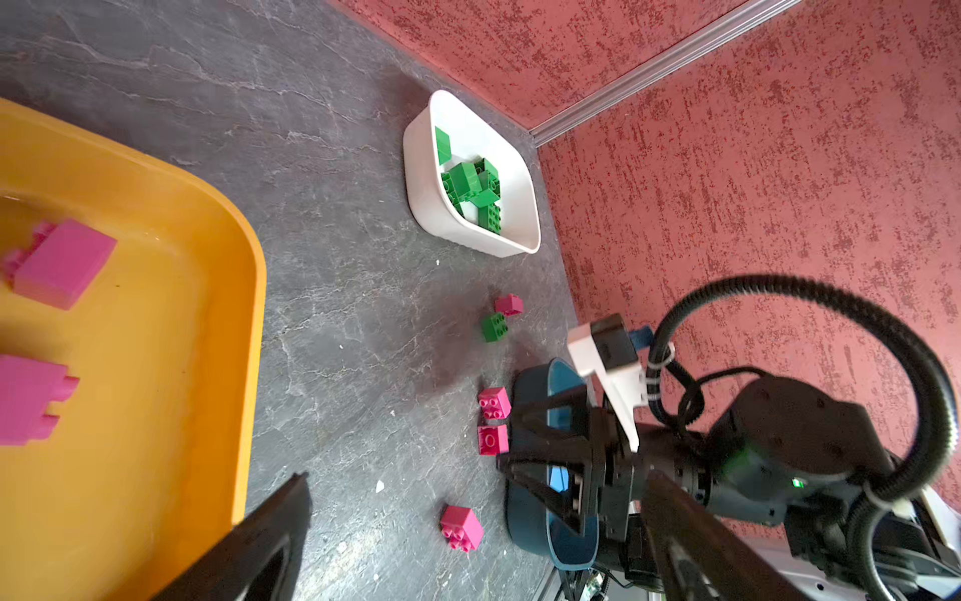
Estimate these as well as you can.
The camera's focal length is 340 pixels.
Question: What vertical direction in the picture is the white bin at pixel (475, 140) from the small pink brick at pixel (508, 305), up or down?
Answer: up

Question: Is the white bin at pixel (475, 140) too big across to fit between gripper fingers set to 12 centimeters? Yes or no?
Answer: yes

